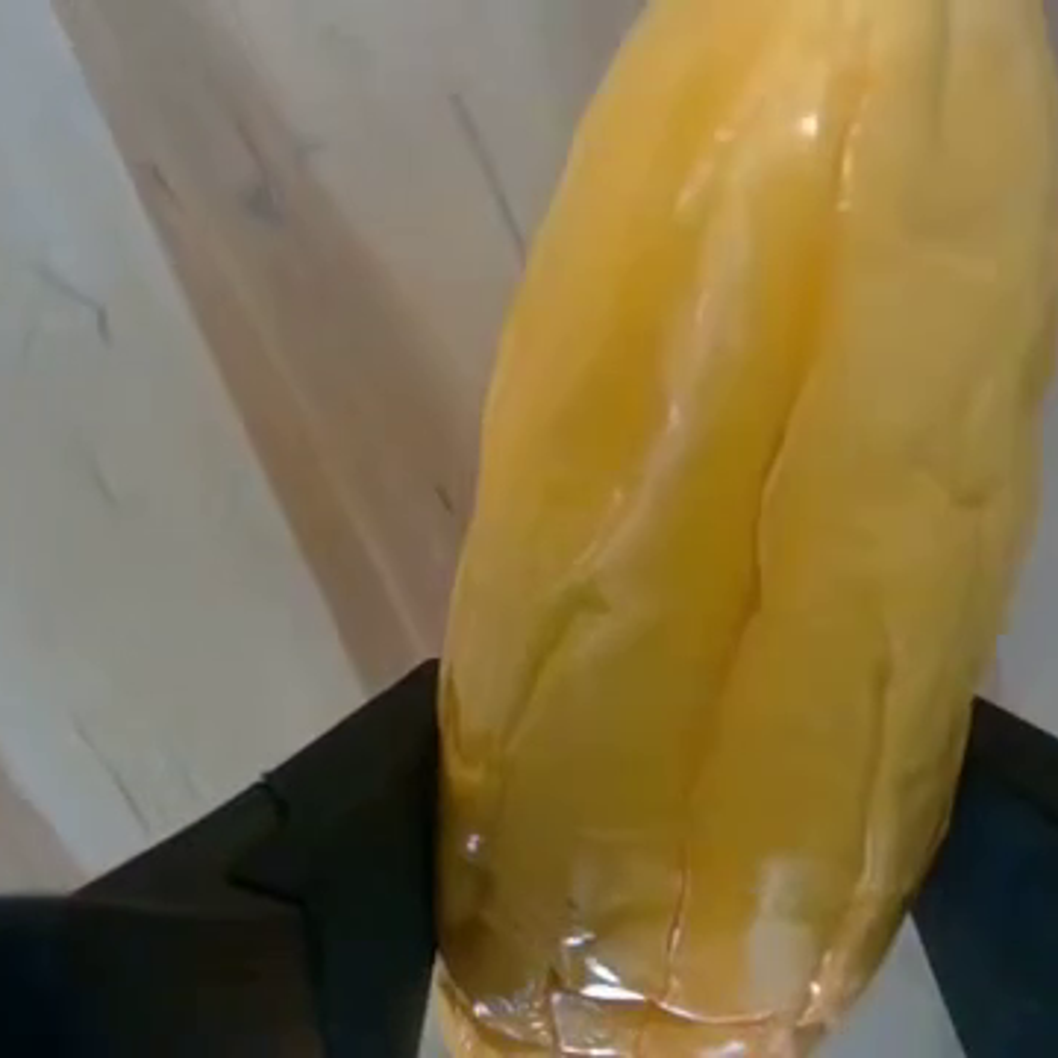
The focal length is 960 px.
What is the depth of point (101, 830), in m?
0.125
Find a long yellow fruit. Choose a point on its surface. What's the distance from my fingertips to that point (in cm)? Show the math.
Where the fingertips would meet: pixel (669, 704), depth ≈ 11.0 cm
Long yellow fruit: pixel (765, 504), depth ≈ 6.4 cm
Forward = object depth - fingertip depth = 6.4 - 11.0 = -4.6 cm
Right of the fingertips ≈ 0.2 cm
Down from the fingertips ≈ -2.1 cm
Total distance = sqrt(forward^2 + right^2 + down^2) = sqrt((-4.6)^2 + 0.2^2 + (-2.1)^2) = 5.1 cm
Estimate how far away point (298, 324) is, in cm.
10.9
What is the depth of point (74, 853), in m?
0.125
